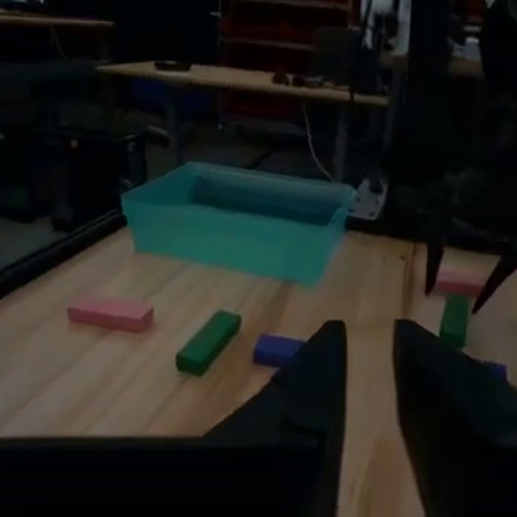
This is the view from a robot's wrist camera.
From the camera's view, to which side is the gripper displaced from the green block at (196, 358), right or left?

right

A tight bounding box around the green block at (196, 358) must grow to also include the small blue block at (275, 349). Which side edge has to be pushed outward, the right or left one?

right

